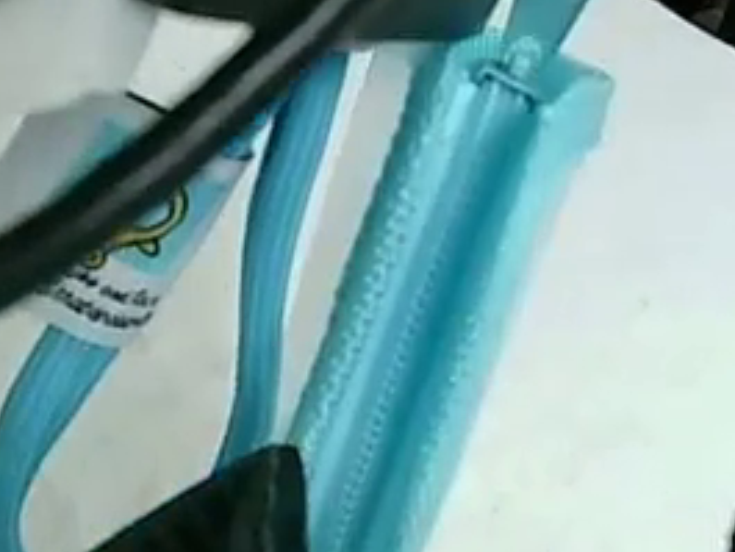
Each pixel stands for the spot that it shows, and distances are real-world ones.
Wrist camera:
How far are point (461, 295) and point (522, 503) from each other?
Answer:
0.222m
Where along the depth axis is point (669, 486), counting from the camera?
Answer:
0.398m
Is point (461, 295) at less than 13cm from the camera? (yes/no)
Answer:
No
